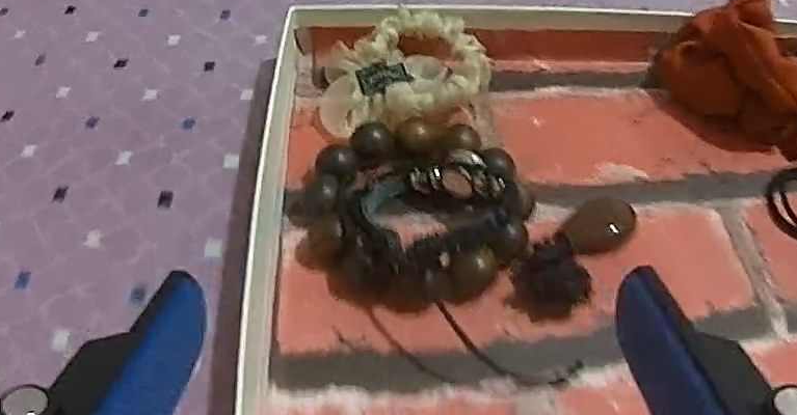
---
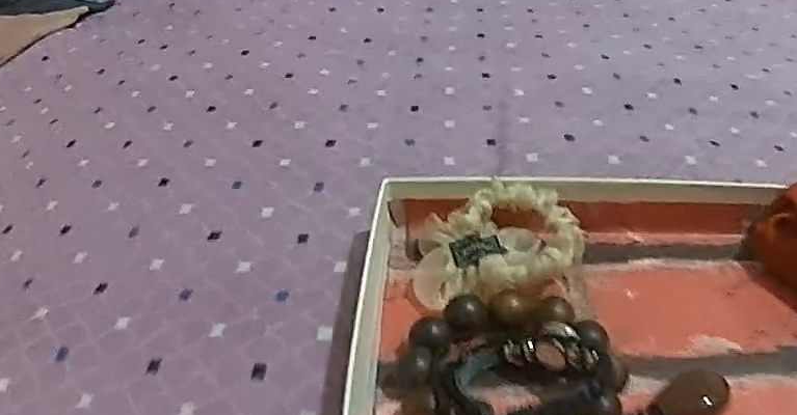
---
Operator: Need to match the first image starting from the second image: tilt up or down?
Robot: down
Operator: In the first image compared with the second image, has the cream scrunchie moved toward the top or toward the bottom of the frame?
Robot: toward the top
